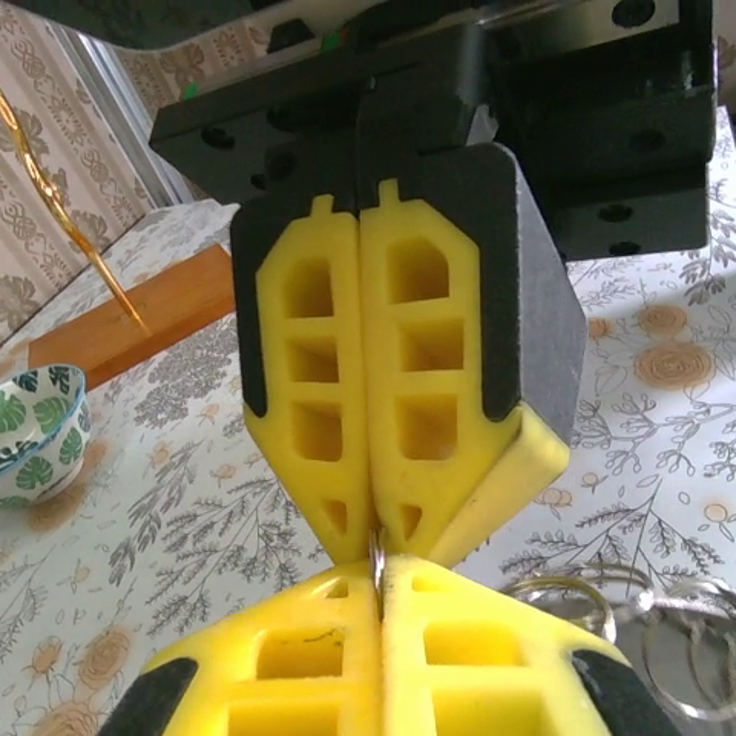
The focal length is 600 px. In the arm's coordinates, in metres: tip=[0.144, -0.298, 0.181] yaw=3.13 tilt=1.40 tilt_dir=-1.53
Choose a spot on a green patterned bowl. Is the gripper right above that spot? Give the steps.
Green patterned bowl: pixel (22, 430)
Where the gripper would land: below the picture
Offset right in the picture ≈ -0.326 m
Offset up in the picture ≈ 0.280 m
Picture right, in the arm's axes = (cos(yaw), sin(yaw)) = (cos(3.13), sin(3.13)) = (-1.000, 0.012)
Picture up, in the arm's axes = (-sin(yaw), cos(yaw)) = (-0.012, -1.000)
Move = offset right * picture right + offset up * picture up = -0.326 * (-1.000, 0.012) + 0.280 * (-0.012, -1.000) = (0.323, -0.284) m
Target = tip + move = (0.144, -0.298) + (0.323, -0.284) = (0.467, -0.582) m
Length of the move = sqrt(0.323^2 + (-0.284)^2) = 0.430 m
Lined up (within 0.02 m)? 0.430 >= 0.02, so no
